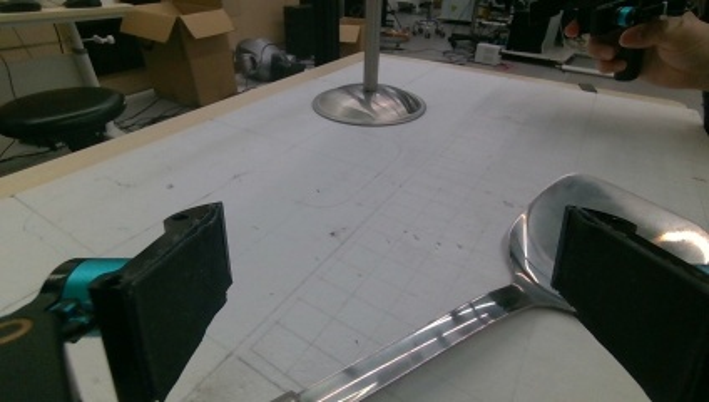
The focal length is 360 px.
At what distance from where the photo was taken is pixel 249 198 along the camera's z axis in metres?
0.30

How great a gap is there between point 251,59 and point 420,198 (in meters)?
2.46

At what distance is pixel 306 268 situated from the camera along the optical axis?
23.1 centimetres

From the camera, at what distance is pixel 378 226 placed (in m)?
0.27

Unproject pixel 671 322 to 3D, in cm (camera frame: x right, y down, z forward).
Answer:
(5.6, 2.2, 6.4)

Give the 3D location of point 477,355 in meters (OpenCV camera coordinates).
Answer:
(0.062, 0.078, 0.183)

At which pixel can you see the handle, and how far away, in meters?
(435, 334), 0.193 meters

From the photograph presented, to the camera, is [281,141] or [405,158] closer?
[405,158]

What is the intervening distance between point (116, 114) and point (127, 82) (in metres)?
1.47

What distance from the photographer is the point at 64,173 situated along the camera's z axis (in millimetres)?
323

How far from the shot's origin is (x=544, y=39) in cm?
305.0

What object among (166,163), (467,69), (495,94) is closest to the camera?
(166,163)

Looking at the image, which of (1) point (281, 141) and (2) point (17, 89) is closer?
(1) point (281, 141)

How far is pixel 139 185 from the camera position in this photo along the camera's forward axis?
0.31m

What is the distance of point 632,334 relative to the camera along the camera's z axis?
0.07 meters

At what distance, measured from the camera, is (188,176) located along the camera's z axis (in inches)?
12.73

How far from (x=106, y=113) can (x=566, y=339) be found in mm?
1225

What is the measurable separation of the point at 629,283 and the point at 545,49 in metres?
3.72
